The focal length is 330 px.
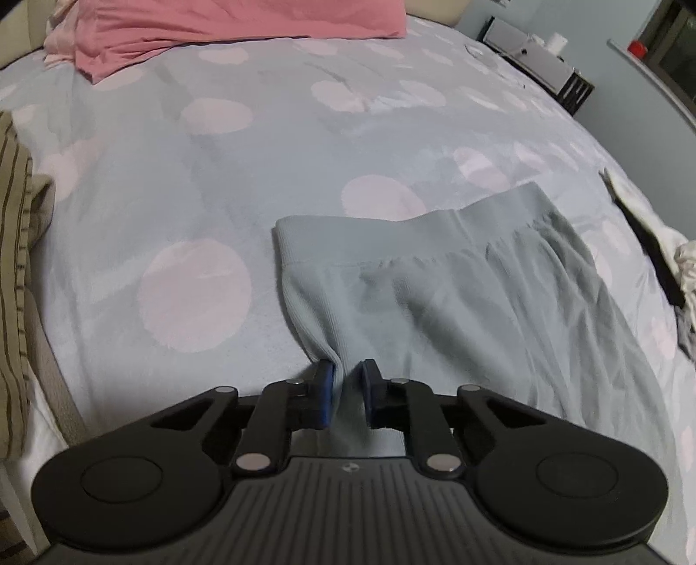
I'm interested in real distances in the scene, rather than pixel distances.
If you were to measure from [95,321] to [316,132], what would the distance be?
9.24 inches

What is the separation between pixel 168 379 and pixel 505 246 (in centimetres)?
24.2

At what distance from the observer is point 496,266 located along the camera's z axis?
0.713 ft

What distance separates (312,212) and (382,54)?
1.379 feet

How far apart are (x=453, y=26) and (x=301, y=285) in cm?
130.8

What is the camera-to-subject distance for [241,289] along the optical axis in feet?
0.575

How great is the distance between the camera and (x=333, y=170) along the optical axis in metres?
0.247

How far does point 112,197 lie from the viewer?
17.6 centimetres

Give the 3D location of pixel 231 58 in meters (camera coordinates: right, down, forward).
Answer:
(-0.160, -0.303, 0.318)

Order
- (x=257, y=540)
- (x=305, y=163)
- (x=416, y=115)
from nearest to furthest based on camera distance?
(x=257, y=540), (x=305, y=163), (x=416, y=115)

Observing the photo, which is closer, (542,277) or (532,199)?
(542,277)

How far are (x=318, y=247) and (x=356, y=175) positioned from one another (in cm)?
9.9

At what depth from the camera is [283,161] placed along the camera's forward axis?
0.237 meters

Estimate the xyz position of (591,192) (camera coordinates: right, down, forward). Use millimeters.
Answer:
(387, -163, 410)

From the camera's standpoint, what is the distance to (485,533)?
0.040 metres

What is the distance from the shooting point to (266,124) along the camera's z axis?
25.6 cm

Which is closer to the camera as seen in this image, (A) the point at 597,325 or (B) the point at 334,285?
(B) the point at 334,285

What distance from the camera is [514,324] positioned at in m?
0.189

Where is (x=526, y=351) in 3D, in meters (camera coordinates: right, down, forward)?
(0.108, 0.038, 0.183)

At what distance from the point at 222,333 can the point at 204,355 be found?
16 mm

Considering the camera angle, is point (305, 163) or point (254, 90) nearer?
point (305, 163)

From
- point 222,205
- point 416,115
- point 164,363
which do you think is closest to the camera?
point 164,363

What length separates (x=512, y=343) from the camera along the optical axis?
0.179m
